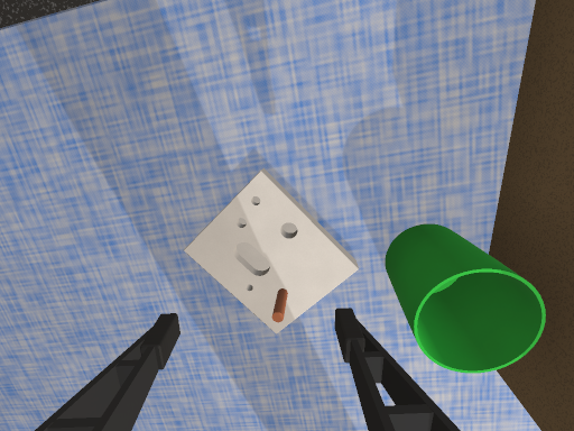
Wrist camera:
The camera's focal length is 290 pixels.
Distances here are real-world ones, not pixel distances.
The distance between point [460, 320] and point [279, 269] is 11.3 centimeters.
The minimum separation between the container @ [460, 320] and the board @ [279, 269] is 1.9 centimeters.
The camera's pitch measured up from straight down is 18 degrees.
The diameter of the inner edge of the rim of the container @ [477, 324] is 5.3 centimeters.
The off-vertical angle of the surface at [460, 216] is 90 degrees.
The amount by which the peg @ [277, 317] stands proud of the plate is 2.7 centimeters.
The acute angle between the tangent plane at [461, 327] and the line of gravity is 1 degree.
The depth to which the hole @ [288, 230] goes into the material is 1.0 centimeters.
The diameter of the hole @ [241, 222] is 0.7 centimeters.
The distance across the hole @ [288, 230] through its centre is 1.1 centimeters.
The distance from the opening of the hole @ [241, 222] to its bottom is 0.7 centimeters.
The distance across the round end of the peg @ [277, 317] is 0.7 centimeters.
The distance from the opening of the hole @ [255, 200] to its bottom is 0.6 centimeters.
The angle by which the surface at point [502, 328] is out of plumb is 1 degree.
